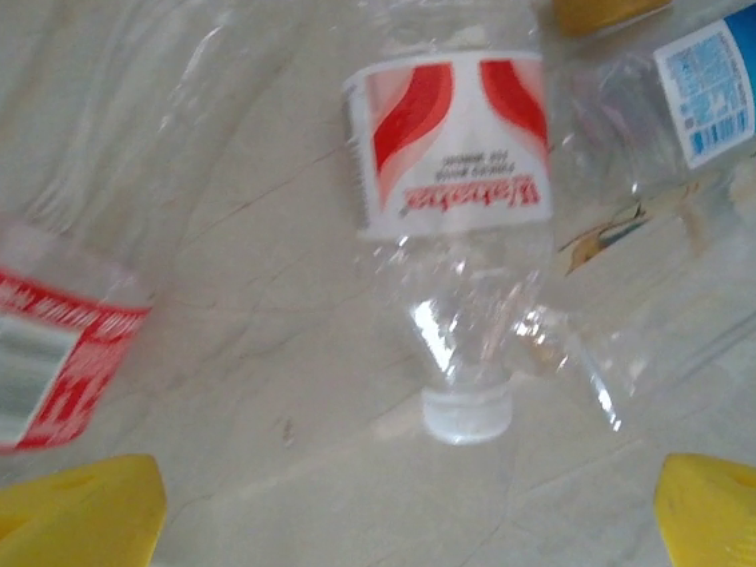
If this photo were printed across a two-page spread, which page would the blue-labelled bottle located at (748,75) be on, right or left?
right
To place a caption next to the blue-labelled bottle located at (748,75) inside the gap between the blue-labelled bottle located at (748,75) and the gripper, should it sit to the right or left of the blue-labelled bottle located at (748,75)?
left
